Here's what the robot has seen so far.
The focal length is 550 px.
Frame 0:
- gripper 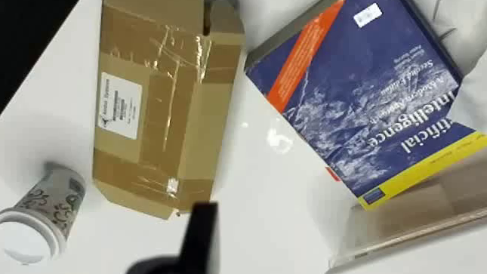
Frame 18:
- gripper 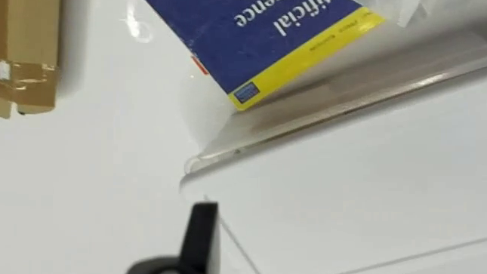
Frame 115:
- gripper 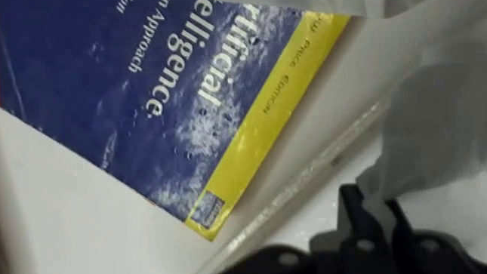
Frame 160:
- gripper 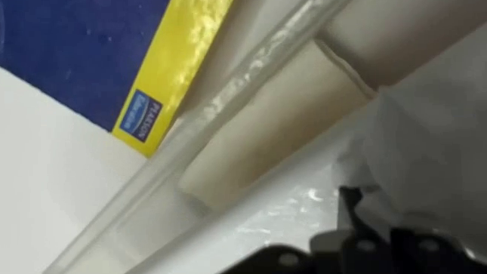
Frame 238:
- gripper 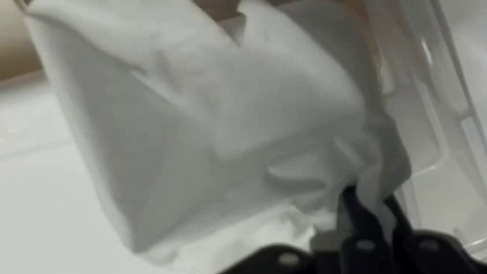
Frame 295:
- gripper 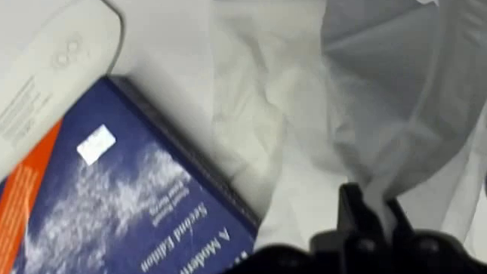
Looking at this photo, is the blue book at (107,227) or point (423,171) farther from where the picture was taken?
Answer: blue book at (107,227)
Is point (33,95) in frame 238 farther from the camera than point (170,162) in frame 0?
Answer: No.
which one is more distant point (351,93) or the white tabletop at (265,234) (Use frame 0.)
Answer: white tabletop at (265,234)
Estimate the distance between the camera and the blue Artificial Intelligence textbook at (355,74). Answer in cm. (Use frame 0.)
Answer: 60.5
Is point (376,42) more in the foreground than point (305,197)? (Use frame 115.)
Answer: No.
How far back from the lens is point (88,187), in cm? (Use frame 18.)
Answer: 73.0
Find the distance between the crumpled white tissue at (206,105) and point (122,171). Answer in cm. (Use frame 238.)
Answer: 3.3
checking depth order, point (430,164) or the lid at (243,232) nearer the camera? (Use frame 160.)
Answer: point (430,164)
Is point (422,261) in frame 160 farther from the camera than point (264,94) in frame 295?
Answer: No.
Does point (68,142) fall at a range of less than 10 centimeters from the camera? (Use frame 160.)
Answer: No.
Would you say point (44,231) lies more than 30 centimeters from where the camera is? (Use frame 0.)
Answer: Yes.
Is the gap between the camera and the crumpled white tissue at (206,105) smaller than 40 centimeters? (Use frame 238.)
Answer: Yes.
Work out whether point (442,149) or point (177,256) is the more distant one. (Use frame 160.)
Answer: point (177,256)
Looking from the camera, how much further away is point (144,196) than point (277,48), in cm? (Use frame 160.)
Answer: 6.7
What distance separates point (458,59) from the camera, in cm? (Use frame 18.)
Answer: 49.3
